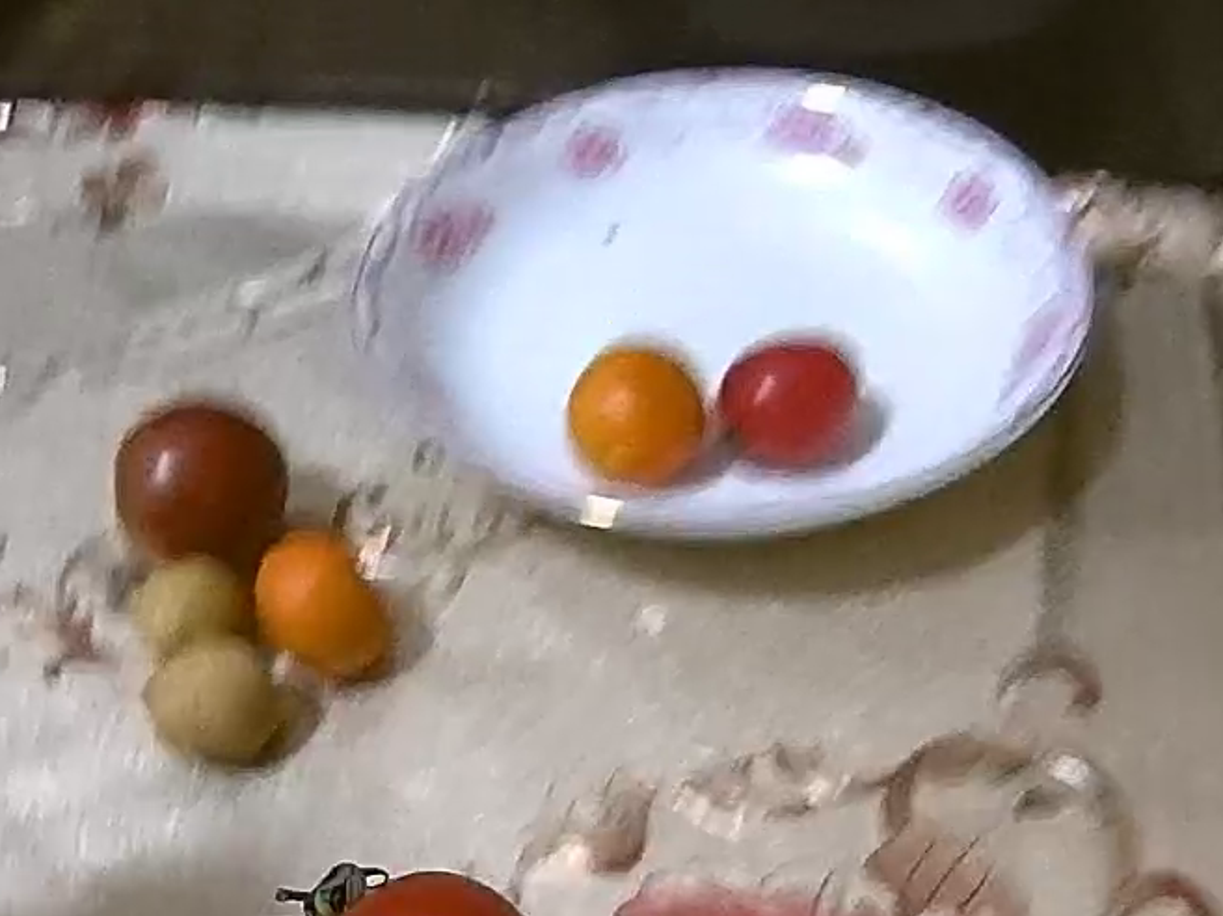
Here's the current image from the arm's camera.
Query: Say whether the white floral plate located at [708, 215] appears up or down from the red tomato located at [790, 399] in the image.
Result: up
Query: right or left: where does the red tomato located at [790, 399] have to go to get to the orange tomato located at [324, 617]?
Result: left
Query: Looking through the camera, how would the white floral plate located at [708, 215] have to move, left/right, up/down and forward/back, to end up at the orange tomato located at [324, 617]? In millimeters, please. Positive means right and down and forward.
Result: [-100, +115, -89]
Query: Is the orange tomato located at [324, 617] less than 14 millimetres wide from edge to edge? Reply YES or NO.
Result: NO
Query: Suppose the fingers open to 14 millimetres. Is the red tomato located at [790, 399] narrow enough to slip between them? Reply YES or NO.
Result: NO
